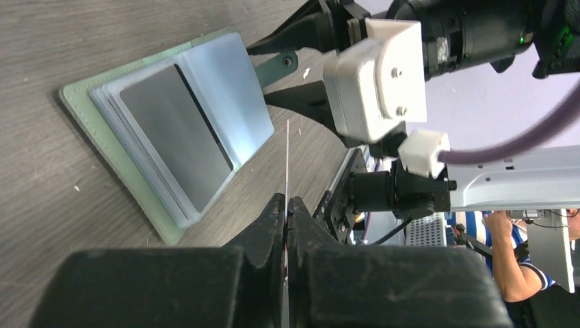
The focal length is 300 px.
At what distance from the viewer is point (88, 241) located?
147mm

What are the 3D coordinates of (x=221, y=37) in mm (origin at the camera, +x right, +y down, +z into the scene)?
(-53, -101, 231)

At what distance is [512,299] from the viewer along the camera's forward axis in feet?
4.31

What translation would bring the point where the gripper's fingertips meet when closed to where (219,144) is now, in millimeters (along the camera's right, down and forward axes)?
(-49, -33, 67)

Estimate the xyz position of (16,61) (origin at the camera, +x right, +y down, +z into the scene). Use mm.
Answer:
(-122, -47, 130)

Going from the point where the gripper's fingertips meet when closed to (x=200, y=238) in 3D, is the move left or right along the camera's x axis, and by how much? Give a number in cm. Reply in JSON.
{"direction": "left", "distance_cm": 6.1}

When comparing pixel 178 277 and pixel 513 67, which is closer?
pixel 178 277

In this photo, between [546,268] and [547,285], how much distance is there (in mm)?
566

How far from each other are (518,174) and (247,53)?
0.33 m

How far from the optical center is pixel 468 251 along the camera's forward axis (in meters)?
0.04

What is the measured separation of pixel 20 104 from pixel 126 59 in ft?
0.21

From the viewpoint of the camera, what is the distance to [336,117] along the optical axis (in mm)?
153

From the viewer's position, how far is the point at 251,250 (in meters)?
0.08

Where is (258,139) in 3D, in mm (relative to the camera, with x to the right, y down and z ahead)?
(-27, -23, 262)

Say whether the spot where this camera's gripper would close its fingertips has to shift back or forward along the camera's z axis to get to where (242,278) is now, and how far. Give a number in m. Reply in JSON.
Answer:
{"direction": "back", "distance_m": 0.112}

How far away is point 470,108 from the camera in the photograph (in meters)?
0.63

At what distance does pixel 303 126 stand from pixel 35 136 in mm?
274

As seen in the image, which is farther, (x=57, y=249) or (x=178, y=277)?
(x=57, y=249)

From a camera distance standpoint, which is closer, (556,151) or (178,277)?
(178,277)

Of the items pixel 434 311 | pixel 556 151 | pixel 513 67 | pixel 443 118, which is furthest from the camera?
pixel 443 118

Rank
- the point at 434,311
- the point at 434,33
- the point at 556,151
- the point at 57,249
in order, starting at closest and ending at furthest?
the point at 434,311 → the point at 57,249 → the point at 434,33 → the point at 556,151

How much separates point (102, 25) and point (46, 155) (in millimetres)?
80

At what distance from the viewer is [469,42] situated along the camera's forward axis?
195 mm

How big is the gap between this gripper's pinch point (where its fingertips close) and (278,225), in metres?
0.05

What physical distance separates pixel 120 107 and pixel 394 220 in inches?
24.89

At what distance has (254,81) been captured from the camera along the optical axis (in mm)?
261

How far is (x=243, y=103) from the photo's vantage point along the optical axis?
0.25 m
